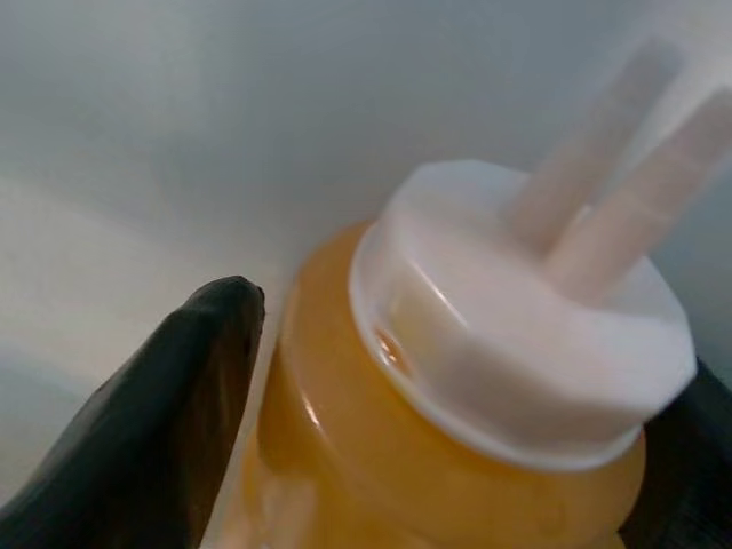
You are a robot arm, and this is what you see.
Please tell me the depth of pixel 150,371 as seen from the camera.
Looks like 6.1 centimetres.
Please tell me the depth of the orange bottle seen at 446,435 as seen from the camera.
Looks like 5.7 centimetres.
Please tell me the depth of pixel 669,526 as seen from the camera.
Looks like 6.5 centimetres.
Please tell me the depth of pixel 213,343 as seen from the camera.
Looks like 6.8 centimetres.
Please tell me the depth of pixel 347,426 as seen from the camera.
Looks like 5.7 centimetres.
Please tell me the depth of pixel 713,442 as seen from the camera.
Looks like 6.0 centimetres.
